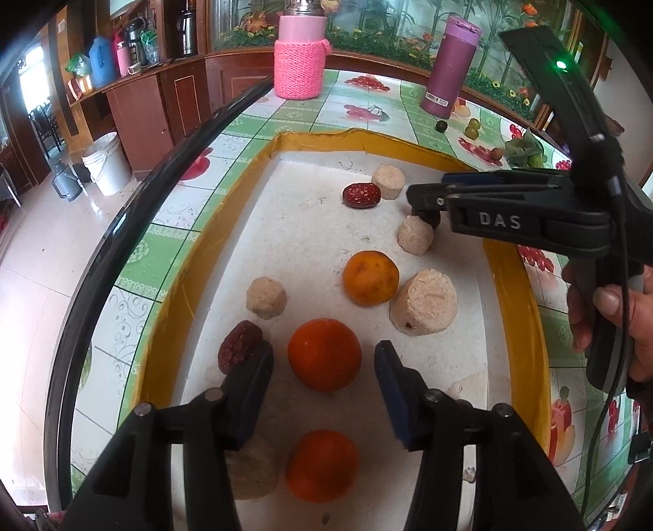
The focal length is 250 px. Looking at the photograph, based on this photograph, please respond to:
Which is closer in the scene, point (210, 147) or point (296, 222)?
point (296, 222)

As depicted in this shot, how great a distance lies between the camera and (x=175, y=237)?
0.529ft

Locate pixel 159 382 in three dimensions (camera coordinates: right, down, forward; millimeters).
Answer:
(-74, 46, 89)

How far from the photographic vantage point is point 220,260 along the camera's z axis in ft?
0.464

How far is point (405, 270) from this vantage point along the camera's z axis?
0.542ft

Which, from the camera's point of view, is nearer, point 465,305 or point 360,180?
point 465,305

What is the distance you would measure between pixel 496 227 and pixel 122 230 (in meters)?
0.243

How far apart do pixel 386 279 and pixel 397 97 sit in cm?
46.1

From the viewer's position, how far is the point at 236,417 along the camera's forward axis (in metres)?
0.066

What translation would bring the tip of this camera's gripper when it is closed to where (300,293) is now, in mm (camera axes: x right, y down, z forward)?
(-13, -28, 18)

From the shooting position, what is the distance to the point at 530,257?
19.6 cm

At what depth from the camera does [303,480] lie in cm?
7.5

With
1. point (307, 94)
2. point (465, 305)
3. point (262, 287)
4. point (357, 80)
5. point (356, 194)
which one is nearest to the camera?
point (262, 287)

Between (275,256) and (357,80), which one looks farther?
(357,80)

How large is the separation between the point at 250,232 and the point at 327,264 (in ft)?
0.190

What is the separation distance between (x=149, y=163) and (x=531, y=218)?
5.587 feet

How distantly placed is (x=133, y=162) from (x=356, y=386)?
176.3 centimetres

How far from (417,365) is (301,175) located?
172 millimetres

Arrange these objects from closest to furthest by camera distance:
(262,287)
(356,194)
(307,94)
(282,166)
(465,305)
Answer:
1. (262,287)
2. (465,305)
3. (356,194)
4. (282,166)
5. (307,94)

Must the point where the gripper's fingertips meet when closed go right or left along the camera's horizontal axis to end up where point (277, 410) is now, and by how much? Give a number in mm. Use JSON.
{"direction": "left", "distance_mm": 23}

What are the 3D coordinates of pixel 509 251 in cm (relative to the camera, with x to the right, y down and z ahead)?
(12.7, -2.0, 13.5)

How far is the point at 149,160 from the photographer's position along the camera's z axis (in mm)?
1113

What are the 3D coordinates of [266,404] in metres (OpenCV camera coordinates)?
(-0.029, 0.063, 0.115)

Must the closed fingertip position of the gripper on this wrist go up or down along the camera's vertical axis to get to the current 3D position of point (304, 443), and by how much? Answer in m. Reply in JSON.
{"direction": "down", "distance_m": 0.032}

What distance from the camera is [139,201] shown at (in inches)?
6.55

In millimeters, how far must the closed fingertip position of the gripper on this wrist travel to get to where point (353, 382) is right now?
25

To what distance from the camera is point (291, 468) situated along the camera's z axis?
8.1 cm
